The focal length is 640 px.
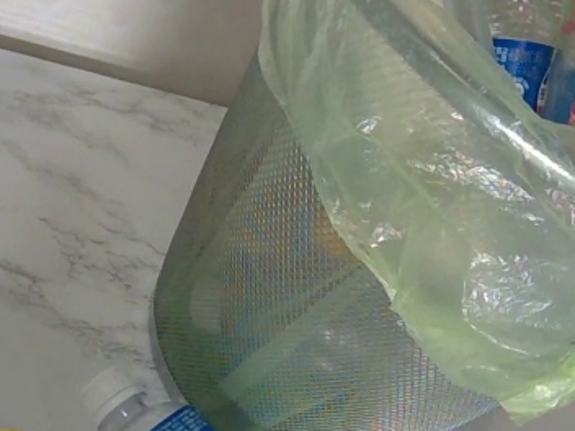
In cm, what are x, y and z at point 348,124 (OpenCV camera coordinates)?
(2.1, -3.1, 22.9)

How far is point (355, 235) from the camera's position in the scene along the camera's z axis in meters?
0.249

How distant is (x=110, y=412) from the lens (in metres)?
0.331

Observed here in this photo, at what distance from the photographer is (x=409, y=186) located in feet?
0.712

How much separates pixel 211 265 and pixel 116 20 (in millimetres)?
311

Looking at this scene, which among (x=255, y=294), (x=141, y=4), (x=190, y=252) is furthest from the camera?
(x=141, y=4)

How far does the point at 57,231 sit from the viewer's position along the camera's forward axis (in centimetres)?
44.3

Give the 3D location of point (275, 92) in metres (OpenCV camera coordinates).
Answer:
(-0.006, -0.052, 0.276)

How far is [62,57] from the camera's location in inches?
23.02

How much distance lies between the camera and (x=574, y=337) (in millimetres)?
227

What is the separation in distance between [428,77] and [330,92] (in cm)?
4.1

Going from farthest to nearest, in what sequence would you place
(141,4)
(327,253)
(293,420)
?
(141,4), (293,420), (327,253)

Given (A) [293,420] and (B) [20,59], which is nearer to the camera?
(A) [293,420]

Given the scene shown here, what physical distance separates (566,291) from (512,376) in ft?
0.276

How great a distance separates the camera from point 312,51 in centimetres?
23.7

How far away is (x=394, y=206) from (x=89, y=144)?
1.156 feet

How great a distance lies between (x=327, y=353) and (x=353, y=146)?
0.118m

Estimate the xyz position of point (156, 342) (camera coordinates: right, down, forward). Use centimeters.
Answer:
(-8.9, 8.5, 42.1)

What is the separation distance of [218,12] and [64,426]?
0.387 meters

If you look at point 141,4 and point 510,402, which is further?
point 141,4

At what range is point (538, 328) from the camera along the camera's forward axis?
8.69 inches

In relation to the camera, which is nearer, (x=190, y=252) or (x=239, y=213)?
(x=239, y=213)

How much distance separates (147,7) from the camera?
566 millimetres
